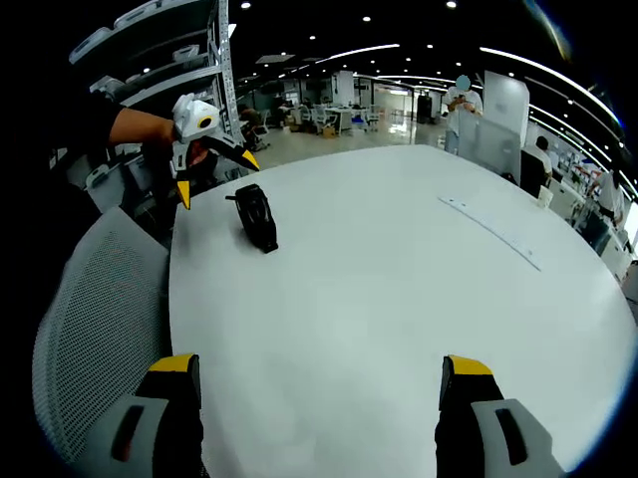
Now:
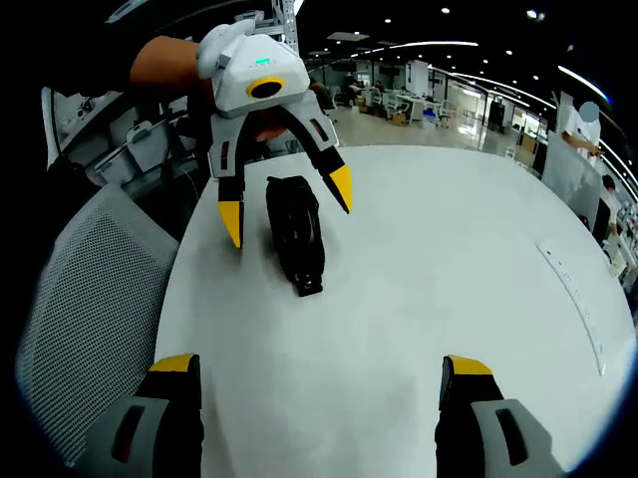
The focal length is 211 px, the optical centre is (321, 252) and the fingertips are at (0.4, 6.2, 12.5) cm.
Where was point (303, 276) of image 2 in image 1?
[266, 243]
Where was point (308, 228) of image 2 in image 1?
[264, 210]
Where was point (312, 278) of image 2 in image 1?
[272, 241]
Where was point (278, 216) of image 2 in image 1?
[246, 202]
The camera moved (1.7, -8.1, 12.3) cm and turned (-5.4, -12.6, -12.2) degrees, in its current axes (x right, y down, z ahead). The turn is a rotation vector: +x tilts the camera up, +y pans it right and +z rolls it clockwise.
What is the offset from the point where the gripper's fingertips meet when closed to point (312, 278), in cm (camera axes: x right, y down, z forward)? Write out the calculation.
In image 1: (272, 241)
Lens distortion: small
With the camera's turn undone = (272, 241) rotated by (5.4, 12.6, 12.2) degrees = (324, 216)
Disparity in y = 216 − 278 = -62 px
Pixels from centre = 216 − 252 = -36 px
Depth = (focal length × move down − pixels from centre × move ahead) / disparity = (211 × (-8.1) − (-36) × 12.3) / (-62) = (-1709.1 − (-442.8)) / (-62) = -1266.3 / (-62) = 20.4 cm
Right of the camera = (x − centre x) × depth / focal length = (312 − 321) × 20.4 / 211 = -0.9 cm
Down from the camera = (y − centre y) × depth / focal length = (278 − 252) × 20.4 / 211 = 2.5 cm
Offset = (right, down, depth) − fingertips = (-0.9, 2.5, 20.4) − (0.4, 6.2, 12.5) = (-1.3, -3.7, 7.9) cm
Between the fingers? no
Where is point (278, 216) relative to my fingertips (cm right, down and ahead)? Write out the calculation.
In image 1: (246, 202)
Lens distortion: too large to triangulate
Estimated depth ≈ 19.1 cm
Right of the camera = (x − centre x) × depth / focal length = (278 − 321) × 19.1 / 211 = -3.9 cm
Down from the camera = (y − centre y) × depth / focal length = (216 − 252) × 19.1 / 211 = -3.3 cm
Offset = (right, down, depth) − fingertips = (-3.9, -3.3, 19.1) − (0.4, 6.2, 12.5) = (-4.3, -9.5, 6.6) cm
Between the fingers? no
